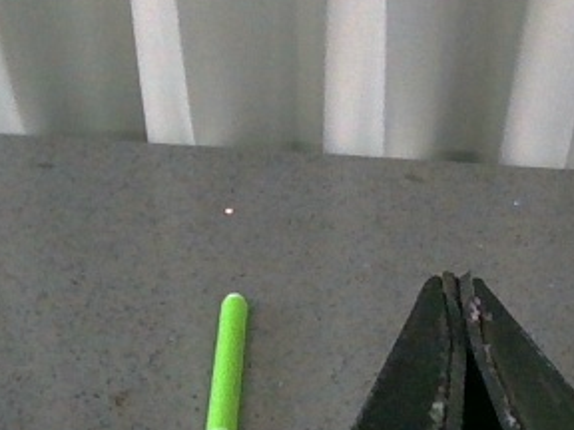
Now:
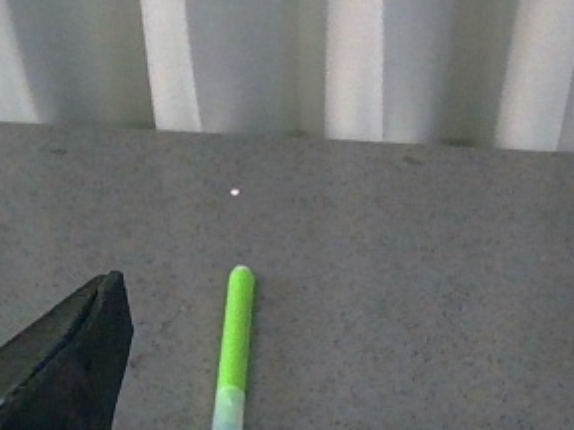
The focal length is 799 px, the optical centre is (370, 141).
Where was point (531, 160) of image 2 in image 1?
[538, 178]
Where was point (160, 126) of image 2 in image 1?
[152, 138]
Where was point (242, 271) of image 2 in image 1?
[234, 299]
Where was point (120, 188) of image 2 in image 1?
[109, 205]
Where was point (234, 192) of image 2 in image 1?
[228, 210]
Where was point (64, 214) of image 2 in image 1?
[50, 233]
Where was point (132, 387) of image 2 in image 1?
[116, 426]
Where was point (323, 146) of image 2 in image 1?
[322, 161]
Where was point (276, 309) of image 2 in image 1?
[270, 340]
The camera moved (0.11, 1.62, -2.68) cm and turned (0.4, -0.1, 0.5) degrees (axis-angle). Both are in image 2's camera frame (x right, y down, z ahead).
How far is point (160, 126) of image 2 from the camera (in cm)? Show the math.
Match in image 1: (152, 138)
Lens distortion: small
Without the rotation = (152, 138) rotated by (-0.4, 0.1, -0.5) degrees = (154, 145)
Parallax in y = 145 - 126 = 19 px
Pixels from centre = 145 - 141 = 4 px
Depth = (focal length * move down - pixels from centre * move ahead) / parallax = (799 * 1.62 - 4 * (-2.68)) / 19 = (1294.38 - (-10.72)) / 19 = 1305.1 / 19 = 68.7 cm
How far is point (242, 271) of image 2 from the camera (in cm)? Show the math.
Match in image 1: (234, 299)
Lens distortion: small
Without the rotation = (234, 299) rotated by (-0.4, 0.1, -0.5) degrees = (237, 306)
Parallax in y = 306 - 271 = 35 px
Pixels from centre = 306 - 141 = 165 px
Depth = (focal length * move down - pixels from centre * move ahead) / parallax = (799 * 1.62 - 165 * (-2.68)) / 35 = (1294.38 - (-442.2)) / 35 = 1736.58 / 35 = 49.6 cm
